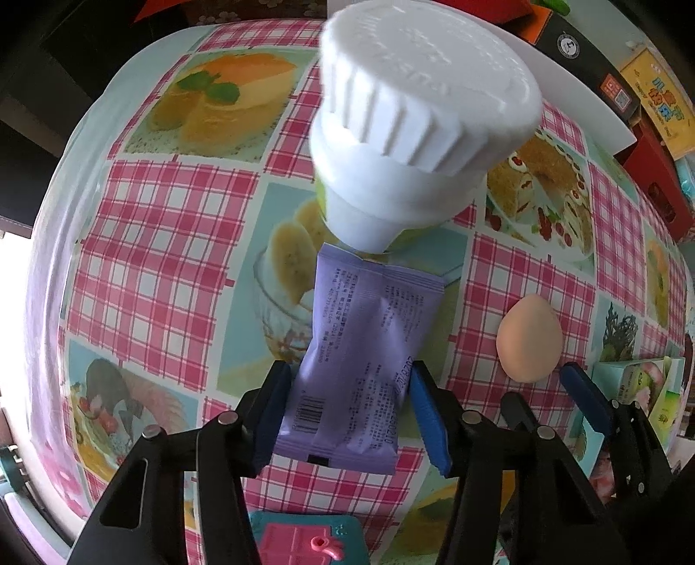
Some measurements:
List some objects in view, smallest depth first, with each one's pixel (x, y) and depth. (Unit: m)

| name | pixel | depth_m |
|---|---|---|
| purple snack packet | [371, 320] | 0.097 |
| brown egg | [529, 340] | 0.108 |

